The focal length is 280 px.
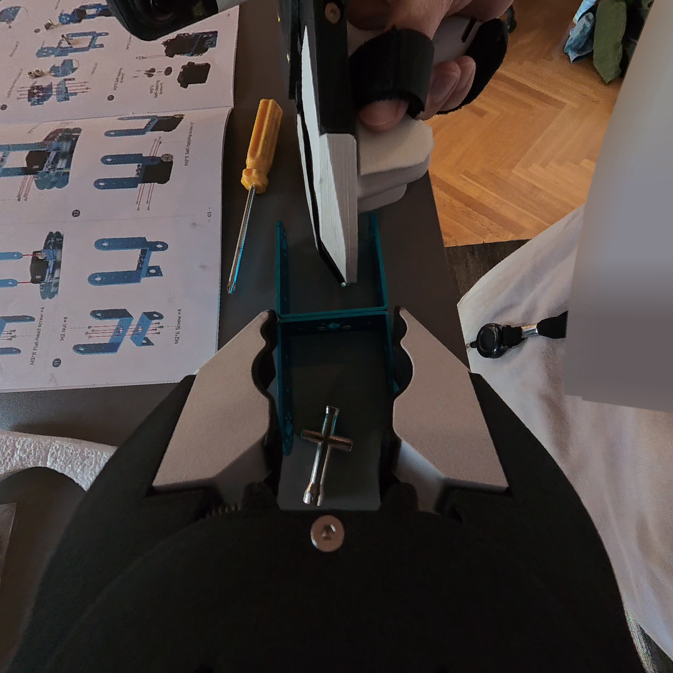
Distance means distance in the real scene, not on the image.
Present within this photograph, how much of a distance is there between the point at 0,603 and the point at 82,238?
194mm

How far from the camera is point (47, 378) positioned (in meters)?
0.162

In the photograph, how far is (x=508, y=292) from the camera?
22.2 cm

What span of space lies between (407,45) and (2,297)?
259mm

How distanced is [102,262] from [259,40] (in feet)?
0.724

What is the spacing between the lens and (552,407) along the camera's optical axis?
170 mm

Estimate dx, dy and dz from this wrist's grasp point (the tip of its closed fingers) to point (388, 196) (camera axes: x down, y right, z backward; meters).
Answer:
(-0.067, 0.031, -0.012)

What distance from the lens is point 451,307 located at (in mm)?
165

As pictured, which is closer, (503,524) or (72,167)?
(503,524)

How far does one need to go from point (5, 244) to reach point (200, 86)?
17.6 cm

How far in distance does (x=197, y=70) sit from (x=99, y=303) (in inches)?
7.90

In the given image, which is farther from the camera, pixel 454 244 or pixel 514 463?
pixel 454 244

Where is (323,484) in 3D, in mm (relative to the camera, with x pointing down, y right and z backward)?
(74, -6, -141)

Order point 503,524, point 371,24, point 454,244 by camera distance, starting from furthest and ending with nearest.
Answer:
1. point 454,244
2. point 371,24
3. point 503,524

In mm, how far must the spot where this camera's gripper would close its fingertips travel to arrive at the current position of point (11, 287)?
204

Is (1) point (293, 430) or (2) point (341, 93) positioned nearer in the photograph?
(2) point (341, 93)

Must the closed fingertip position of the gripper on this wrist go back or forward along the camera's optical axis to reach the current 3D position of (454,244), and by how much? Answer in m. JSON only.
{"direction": "forward", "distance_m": 1.296}

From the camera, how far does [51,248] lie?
7.08 inches

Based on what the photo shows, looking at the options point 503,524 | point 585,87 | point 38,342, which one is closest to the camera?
point 503,524

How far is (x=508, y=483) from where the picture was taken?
0.201 ft

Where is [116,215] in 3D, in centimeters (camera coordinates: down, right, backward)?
(-7.9, -14.3, -18.3)

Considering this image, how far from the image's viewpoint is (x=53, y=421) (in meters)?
0.155

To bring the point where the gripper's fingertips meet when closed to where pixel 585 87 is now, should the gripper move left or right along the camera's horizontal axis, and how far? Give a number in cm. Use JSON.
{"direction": "right", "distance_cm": 149.5}

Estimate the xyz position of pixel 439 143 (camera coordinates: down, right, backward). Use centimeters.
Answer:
(-111.0, 59.5, -162.7)

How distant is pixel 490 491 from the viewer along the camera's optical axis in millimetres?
60

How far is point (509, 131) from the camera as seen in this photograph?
1.628 metres

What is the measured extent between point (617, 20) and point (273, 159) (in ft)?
8.606
